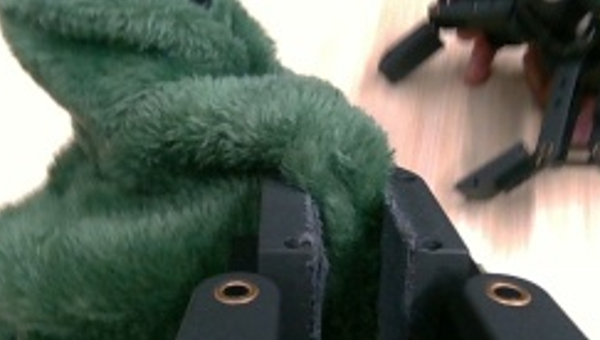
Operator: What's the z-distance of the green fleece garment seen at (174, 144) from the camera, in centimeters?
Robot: 9.0 cm.
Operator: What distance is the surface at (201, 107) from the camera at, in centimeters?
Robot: 8.9 cm.
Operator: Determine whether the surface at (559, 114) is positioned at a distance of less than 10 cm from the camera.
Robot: No.
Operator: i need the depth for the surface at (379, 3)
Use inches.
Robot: 15.5 in.
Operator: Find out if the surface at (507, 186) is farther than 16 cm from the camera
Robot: Yes.
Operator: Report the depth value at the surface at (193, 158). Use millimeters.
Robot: 91 mm.
